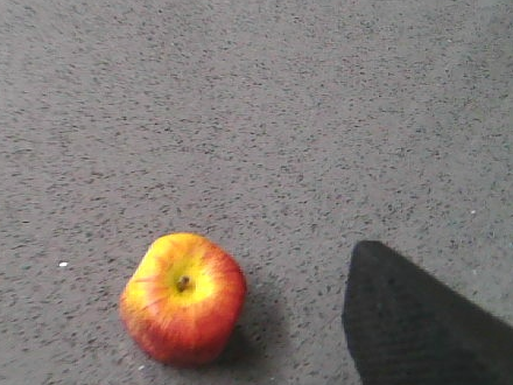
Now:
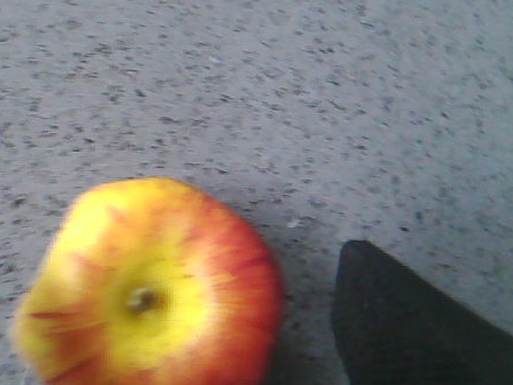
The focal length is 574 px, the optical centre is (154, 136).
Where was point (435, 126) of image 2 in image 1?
[340, 241]
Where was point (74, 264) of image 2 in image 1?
[155, 260]
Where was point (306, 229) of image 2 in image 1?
[266, 288]
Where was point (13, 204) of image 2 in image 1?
[109, 261]
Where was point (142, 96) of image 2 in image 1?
[181, 212]
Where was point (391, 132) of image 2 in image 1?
[315, 242]
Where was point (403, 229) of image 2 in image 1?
[320, 293]
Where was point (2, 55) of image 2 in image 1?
[107, 185]
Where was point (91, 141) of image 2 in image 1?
[152, 233]
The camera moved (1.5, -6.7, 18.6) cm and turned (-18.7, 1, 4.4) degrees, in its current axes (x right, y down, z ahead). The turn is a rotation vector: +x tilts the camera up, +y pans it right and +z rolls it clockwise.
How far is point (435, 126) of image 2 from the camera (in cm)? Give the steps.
Match in image 1: (340, 241)
Lens distortion: small
Corrected for the turn = (340, 241) rotated by (18.7, -1, -4.4) degrees = (329, 38)
Disparity in x = 329 - 435 = -106 px
Pixels from centre = 329 - 154 = 175 px
Depth = (focal length * move right - pixels from centre * move ahead) / disparity = (574 * 1.5 - 175 * 18.6) / (-106) = (861 - 3255) / (-106) = -2394 / (-106) = 22.6 cm
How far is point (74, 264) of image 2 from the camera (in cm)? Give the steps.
Match in image 1: (155, 260)
Lens distortion: small
Corrected for the turn = (155, 260) rotated by (18.7, -1, -4.4) degrees = (147, 71)
Disparity in y = 71 - 264 = -193 px
Pixels from centre = 71 - 136 = -65 px
Depth = (focal length * move down - pixels from centre * move ahead) / disparity = (574 * (-6.7) - (-65) * 18.6) / (-193) = (-3845.8 - (-1209)) / (-193) = -2636.8 / (-193) = 13.7 cm
